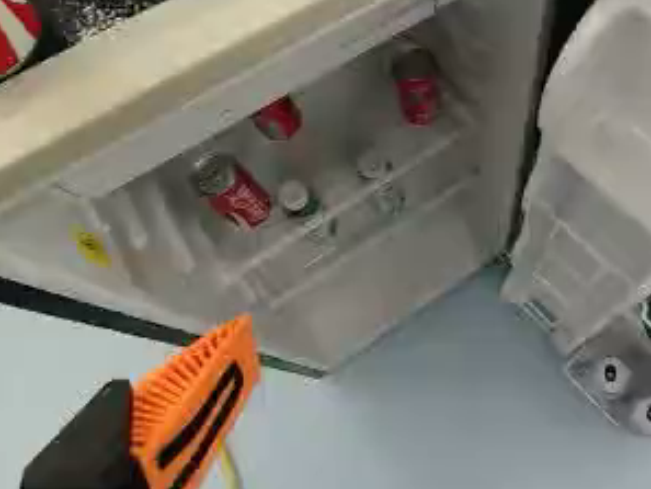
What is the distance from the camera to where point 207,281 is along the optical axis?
25.86 inches

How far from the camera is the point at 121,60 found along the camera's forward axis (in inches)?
12.20

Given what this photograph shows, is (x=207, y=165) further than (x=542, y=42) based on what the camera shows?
Yes

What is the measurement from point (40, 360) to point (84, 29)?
3.272ft

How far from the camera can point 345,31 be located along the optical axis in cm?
31.9

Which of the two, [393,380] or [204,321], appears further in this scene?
[393,380]

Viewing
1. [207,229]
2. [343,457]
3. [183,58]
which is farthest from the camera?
[343,457]

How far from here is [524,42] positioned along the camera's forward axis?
44.1 centimetres

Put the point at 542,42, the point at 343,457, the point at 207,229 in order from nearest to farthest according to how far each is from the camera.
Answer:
the point at 542,42
the point at 207,229
the point at 343,457

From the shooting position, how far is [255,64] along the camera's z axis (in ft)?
1.027

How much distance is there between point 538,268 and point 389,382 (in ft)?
1.380

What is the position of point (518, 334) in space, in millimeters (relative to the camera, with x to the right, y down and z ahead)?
(366, 176, 960)

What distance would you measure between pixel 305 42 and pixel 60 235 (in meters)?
0.230

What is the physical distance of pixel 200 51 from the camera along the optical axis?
0.980ft

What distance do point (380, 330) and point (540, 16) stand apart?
70.0cm

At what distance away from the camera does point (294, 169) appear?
75.0 cm

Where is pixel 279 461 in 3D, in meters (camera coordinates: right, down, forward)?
(-0.073, 0.385, 0.999)

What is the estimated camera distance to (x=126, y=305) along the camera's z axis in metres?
0.482

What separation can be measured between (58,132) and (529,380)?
0.861 m

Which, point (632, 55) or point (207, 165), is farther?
point (207, 165)

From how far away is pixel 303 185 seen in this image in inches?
29.67

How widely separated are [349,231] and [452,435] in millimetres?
426

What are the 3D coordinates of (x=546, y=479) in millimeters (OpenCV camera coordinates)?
(382, 415, 870)
